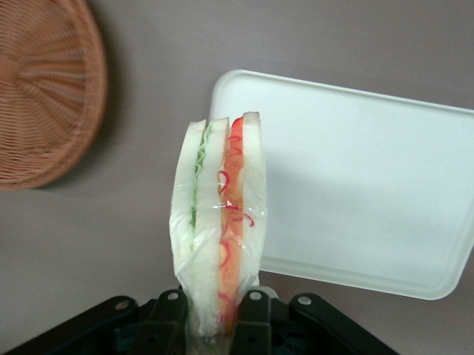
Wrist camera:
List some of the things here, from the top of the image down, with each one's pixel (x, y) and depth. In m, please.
1. brown wicker basket: [53, 80]; 0.364 m
2. white plastic tray: [366, 191]; 0.387 m

